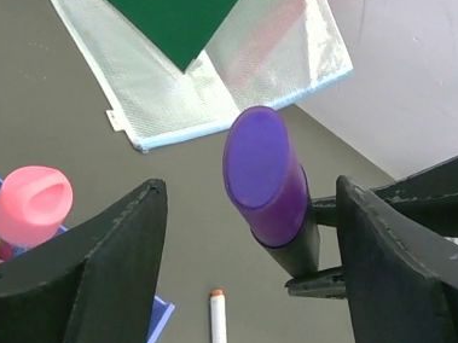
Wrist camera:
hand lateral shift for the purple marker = Right by 0.4 cm
